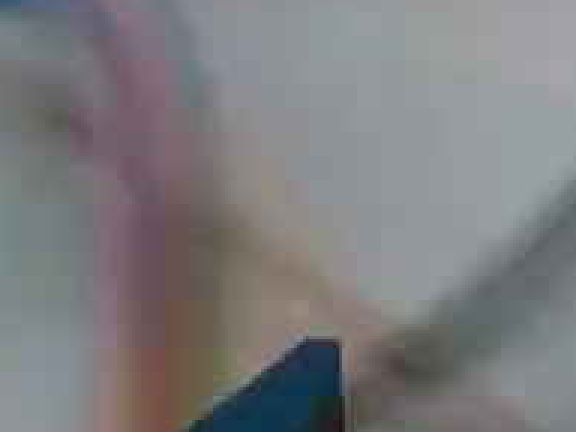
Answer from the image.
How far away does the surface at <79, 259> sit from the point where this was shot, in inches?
7.5 in
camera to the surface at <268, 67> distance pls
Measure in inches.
6.8 in
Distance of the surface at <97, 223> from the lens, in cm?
18.9 cm
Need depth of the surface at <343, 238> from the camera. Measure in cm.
15.5 cm
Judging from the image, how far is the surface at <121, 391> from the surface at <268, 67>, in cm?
6.3 cm
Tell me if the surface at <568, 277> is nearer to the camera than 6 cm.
no
